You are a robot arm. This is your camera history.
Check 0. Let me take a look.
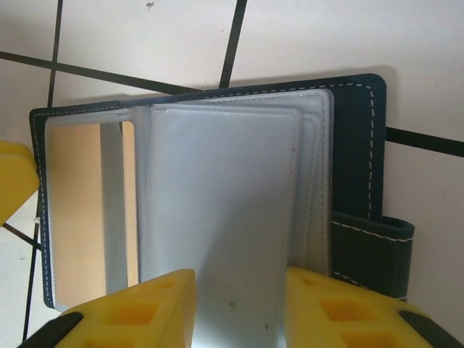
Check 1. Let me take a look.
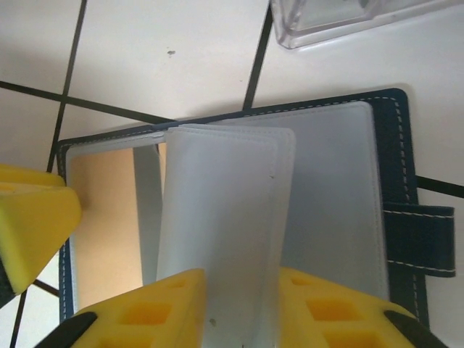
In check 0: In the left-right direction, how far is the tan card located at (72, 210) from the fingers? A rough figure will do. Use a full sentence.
The arm's lateral step to align the jaws with the tan card located at (72, 210) is 0.08 metres left.
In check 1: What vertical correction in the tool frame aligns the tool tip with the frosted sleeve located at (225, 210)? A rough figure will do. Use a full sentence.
To bring the jaws onto the frosted sleeve located at (225, 210) vertically in the wrist view, the gripper should travel 0.02 metres up.
